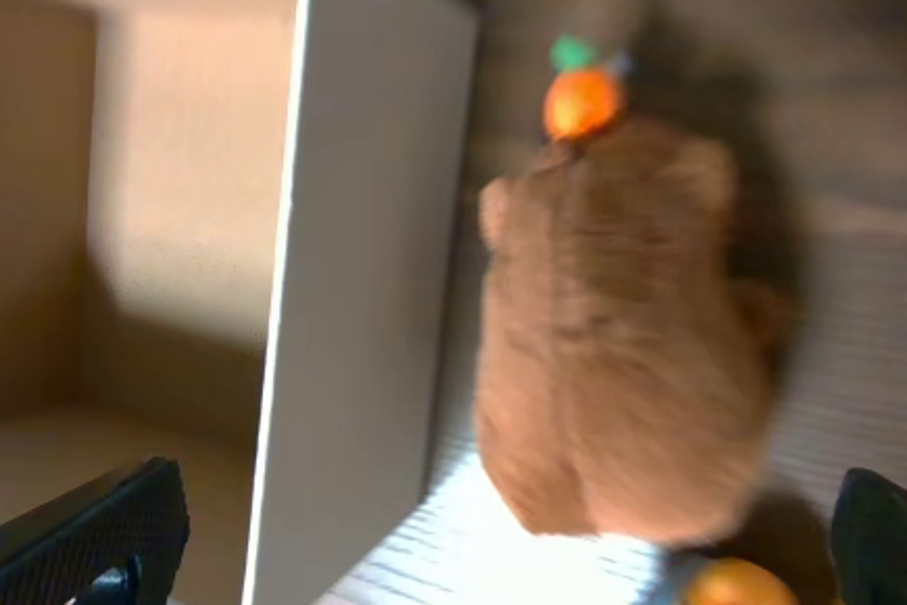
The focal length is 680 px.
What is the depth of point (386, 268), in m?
0.202
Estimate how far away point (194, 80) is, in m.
0.281
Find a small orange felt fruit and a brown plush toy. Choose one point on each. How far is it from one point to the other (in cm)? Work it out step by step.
Small orange felt fruit: pixel (584, 99), depth: about 17.9 cm
Brown plush toy: pixel (626, 336), depth: about 15.4 cm
Gap in the image plane: about 6.1 cm
Depth gap = 17.9 - 15.4 = 2.5 cm
Total distance = sqrt(gap in the image plane^2 + depth gap^2) = sqrt(6.1^2 + 2.5^2) = 6.6 cm
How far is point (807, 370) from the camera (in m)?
0.213
